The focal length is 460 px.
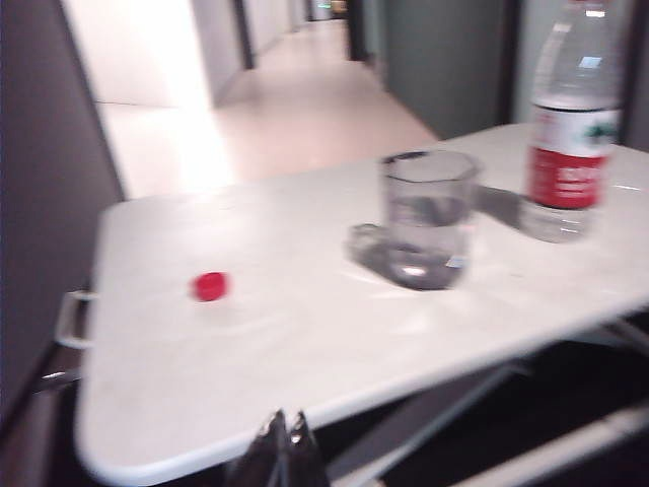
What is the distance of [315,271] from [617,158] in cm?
48.3

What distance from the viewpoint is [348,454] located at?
1.641ft

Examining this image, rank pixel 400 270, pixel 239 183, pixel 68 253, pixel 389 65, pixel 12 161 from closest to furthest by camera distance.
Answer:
1. pixel 400 270
2. pixel 239 183
3. pixel 12 161
4. pixel 68 253
5. pixel 389 65

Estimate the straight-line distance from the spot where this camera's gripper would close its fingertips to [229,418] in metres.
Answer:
0.22

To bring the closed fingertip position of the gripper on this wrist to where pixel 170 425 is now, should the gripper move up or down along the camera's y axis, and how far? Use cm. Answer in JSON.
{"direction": "down", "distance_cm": 7.8}

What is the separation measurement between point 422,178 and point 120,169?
2582mm

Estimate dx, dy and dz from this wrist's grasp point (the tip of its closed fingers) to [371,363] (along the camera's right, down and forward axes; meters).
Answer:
(0.037, 0.048, 0.235)

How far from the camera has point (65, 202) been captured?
75.53 inches

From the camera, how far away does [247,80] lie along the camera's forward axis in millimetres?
6381

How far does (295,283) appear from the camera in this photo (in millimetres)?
433

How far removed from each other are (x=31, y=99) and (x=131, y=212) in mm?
1522

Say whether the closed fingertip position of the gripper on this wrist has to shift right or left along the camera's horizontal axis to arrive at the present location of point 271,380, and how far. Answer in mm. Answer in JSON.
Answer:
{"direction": "left", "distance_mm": 34}

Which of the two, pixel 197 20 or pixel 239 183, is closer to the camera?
pixel 239 183

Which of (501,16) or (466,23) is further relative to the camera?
(466,23)

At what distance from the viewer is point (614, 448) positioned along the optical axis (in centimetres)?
49.5

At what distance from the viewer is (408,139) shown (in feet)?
12.57

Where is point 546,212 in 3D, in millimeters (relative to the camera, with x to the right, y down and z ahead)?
(208, -31, 452)

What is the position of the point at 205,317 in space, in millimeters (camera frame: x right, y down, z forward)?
(-110, 62, 397)

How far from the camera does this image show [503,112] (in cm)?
245.5

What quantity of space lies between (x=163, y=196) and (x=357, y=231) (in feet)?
1.04

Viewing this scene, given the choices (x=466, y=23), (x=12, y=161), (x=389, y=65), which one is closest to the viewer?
(x=12, y=161)

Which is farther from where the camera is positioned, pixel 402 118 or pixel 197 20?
pixel 197 20

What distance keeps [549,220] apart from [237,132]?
4257mm

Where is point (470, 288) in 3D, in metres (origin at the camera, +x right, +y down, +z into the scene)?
(0.119, 0.038, 0.401)

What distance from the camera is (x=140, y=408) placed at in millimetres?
312

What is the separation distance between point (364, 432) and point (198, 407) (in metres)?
0.26

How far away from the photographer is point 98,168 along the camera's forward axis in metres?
2.33
